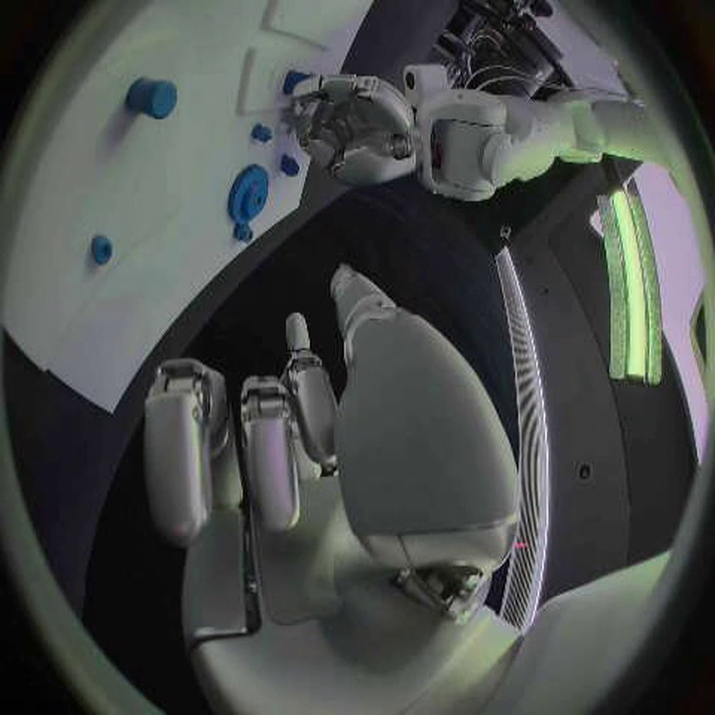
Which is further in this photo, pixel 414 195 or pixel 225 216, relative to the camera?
pixel 414 195

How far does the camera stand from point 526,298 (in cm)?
137.0

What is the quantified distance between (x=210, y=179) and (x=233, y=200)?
3.9cm

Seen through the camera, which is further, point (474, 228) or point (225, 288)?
point (474, 228)

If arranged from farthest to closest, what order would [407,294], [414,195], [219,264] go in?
[414,195] > [407,294] > [219,264]

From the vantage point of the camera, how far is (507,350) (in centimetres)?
131.8

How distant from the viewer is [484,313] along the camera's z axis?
132.3 centimetres

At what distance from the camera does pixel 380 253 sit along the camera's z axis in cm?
102.7

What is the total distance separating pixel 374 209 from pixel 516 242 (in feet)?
5.96

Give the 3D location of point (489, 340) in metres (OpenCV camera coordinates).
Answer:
(0.974, -0.095, 1.232)

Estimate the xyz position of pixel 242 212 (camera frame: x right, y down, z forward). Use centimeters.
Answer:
(-12.9, -13.5, 18.9)

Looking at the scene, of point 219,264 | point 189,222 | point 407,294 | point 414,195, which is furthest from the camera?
point 414,195

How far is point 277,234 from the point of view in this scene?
13.76 inches

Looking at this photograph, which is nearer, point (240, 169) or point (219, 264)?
point (240, 169)

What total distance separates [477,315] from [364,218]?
3.094ft

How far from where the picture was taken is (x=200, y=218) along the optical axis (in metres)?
0.15

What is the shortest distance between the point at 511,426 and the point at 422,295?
3.100 ft

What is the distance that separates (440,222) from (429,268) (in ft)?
2.19

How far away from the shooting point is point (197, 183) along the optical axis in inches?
4.66

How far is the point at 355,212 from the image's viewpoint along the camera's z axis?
1.07 m

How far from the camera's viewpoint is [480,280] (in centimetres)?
148.1

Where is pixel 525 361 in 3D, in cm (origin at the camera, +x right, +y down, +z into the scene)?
(133.3, 2.6, 120.9)

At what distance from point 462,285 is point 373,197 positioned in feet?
2.67
